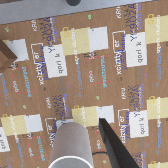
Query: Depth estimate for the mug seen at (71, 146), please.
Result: around 0.237 m
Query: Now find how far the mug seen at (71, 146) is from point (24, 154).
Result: around 0.159 m
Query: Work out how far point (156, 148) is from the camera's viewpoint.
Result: around 0.344 m
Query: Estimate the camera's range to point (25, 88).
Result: around 0.298 m
